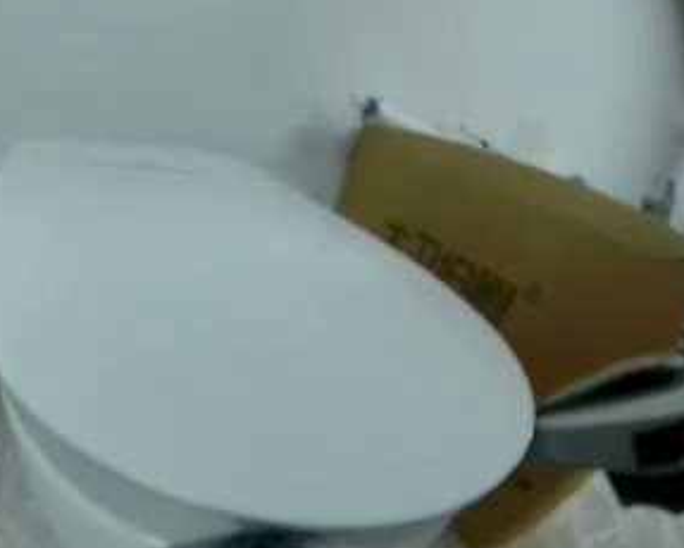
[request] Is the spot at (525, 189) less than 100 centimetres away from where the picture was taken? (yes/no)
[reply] Yes
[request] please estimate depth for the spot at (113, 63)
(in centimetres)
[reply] Around 56.5 centimetres
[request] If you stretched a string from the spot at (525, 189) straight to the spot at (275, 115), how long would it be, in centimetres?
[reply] Around 53.1 centimetres
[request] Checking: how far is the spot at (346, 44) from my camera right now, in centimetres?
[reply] Around 83.1 centimetres
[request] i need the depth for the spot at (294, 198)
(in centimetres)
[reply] Around 47.7 centimetres
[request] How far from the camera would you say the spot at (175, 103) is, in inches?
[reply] Around 26.2 inches
